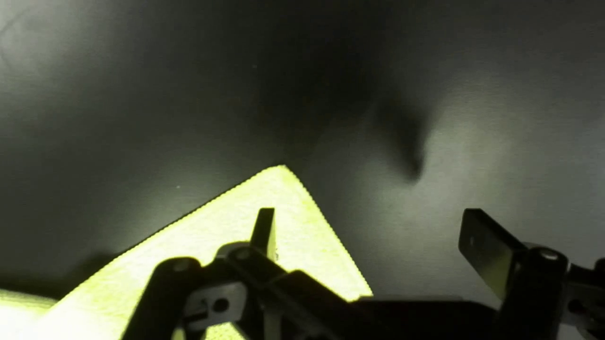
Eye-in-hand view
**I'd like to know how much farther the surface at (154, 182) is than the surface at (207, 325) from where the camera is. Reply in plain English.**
About 6.8 cm further away.

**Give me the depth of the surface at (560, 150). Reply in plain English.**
Depth: 18.0 cm.

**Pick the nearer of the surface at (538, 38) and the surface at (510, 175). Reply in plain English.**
The surface at (538, 38) is in front.

